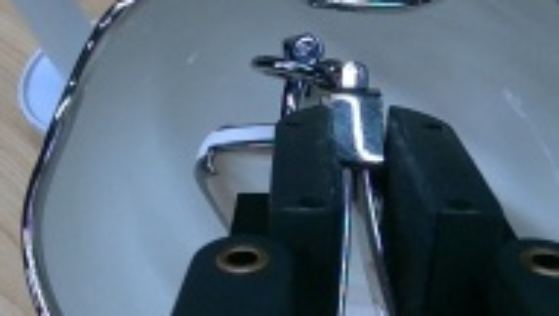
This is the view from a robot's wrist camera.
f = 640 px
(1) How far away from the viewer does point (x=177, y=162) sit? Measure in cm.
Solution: 17.0 centimetres.
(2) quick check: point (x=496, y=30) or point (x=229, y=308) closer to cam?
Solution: Point (x=229, y=308).
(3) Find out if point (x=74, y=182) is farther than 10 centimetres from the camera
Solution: Yes.
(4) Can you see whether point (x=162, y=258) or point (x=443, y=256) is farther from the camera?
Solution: Point (x=162, y=258).
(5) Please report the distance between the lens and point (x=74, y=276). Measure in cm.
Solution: 14.1 centimetres.
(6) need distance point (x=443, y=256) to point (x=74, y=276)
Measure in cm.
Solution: 9.2 centimetres.
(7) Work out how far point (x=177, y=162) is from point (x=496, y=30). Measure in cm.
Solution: 8.7 centimetres.
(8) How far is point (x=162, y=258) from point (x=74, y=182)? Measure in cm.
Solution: 3.2 centimetres.
